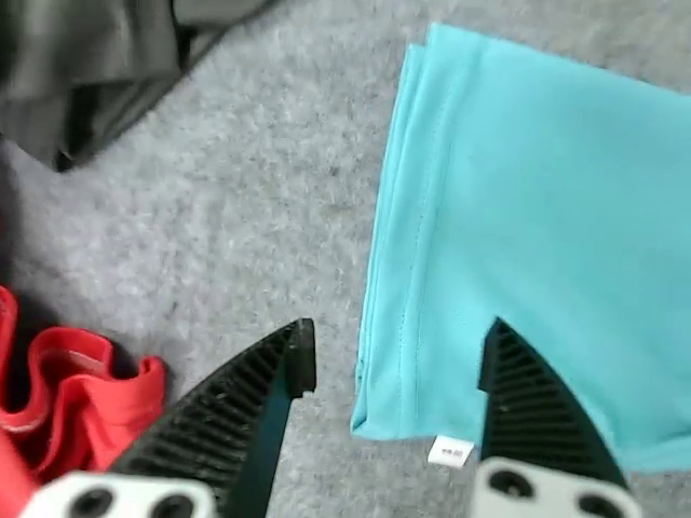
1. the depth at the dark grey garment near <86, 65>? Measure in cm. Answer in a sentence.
Its depth is about 17 centimetres.
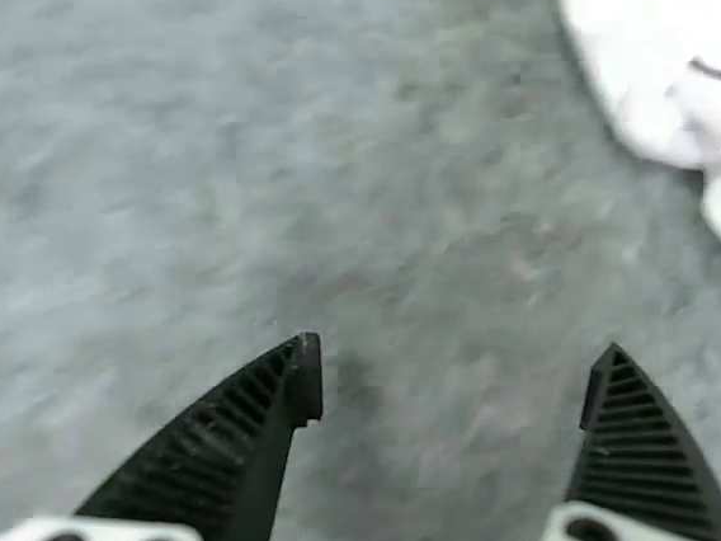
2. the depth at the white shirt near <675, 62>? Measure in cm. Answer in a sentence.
Its depth is about 18 centimetres.
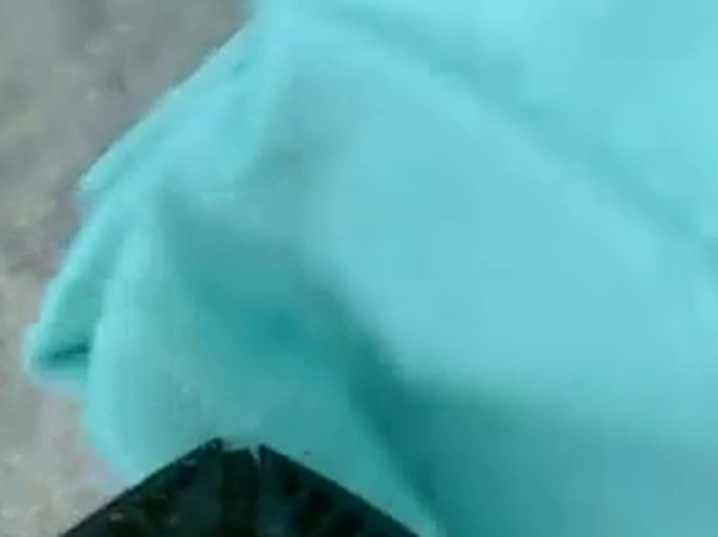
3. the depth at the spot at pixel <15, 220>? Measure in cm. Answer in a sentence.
Its depth is about 14 centimetres.
